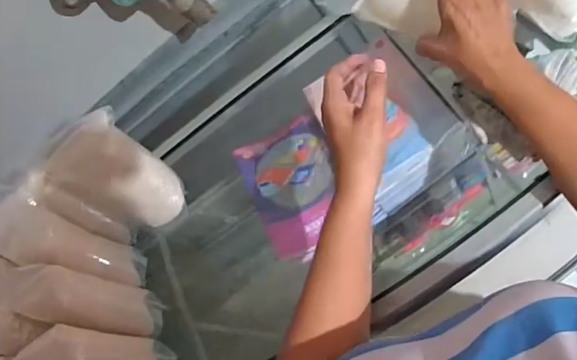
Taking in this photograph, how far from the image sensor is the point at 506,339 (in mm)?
282

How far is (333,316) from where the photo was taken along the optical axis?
0.425 metres

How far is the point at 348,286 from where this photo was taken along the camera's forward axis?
1.427ft

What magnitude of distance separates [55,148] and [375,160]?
1.334ft

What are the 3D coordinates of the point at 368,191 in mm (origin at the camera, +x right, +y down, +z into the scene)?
(76, 12, 439)

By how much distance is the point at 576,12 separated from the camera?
429 mm

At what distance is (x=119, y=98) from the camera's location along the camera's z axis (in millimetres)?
1289

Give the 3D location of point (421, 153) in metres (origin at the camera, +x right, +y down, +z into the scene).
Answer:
(0.180, -0.033, 0.612)

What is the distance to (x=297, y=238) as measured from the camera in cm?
70.7

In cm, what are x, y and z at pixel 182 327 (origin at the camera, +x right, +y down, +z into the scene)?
(-20.4, 28.6, 83.8)

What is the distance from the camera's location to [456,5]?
44.4 cm

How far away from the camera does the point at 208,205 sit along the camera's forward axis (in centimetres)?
99.7

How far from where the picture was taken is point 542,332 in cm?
26.9
